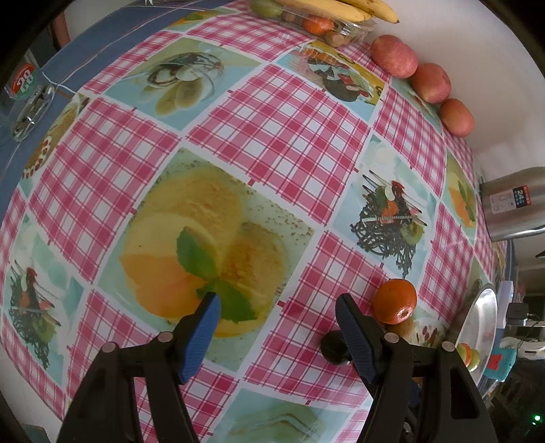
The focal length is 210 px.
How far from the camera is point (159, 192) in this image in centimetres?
12.2

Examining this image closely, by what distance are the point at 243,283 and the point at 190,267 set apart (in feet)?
0.115

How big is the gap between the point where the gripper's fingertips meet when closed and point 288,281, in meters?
0.013

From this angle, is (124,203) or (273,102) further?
(273,102)

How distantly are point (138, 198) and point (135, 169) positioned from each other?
23 millimetres

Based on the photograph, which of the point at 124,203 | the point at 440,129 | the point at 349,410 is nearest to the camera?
the point at 124,203

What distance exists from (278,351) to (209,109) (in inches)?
7.44

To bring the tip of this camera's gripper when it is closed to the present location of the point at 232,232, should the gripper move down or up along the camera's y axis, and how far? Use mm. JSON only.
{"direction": "up", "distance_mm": 39}

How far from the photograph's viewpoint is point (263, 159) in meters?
0.143

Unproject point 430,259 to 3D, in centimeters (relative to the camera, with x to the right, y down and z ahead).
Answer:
(16.5, 2.1, 17.9)

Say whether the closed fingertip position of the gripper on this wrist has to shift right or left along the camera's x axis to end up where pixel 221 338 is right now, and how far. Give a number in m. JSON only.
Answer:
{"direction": "left", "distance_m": 0.035}

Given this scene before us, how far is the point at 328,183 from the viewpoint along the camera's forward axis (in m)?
0.155

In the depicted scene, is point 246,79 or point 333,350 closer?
point 333,350

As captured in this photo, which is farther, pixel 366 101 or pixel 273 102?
pixel 366 101

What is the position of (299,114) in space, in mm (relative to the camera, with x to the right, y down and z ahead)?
(20, -107, 156)

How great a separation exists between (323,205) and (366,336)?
101 mm

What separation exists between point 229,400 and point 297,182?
0.550 ft

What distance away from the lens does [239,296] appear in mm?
129

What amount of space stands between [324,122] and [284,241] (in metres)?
0.113

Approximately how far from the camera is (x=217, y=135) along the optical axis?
136 millimetres

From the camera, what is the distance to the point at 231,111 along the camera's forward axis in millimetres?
141

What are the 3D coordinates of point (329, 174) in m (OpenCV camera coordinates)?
(0.042, -0.051, 0.156)

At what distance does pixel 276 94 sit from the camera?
0.153m

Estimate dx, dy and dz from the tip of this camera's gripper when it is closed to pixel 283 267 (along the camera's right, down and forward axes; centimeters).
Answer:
(0.5, -1.6, 0.8)

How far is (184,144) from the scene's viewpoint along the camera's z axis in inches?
5.06

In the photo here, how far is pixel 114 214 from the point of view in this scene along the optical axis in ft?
0.365

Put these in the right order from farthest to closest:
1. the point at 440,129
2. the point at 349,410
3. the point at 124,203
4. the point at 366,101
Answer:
the point at 440,129 → the point at 366,101 → the point at 349,410 → the point at 124,203
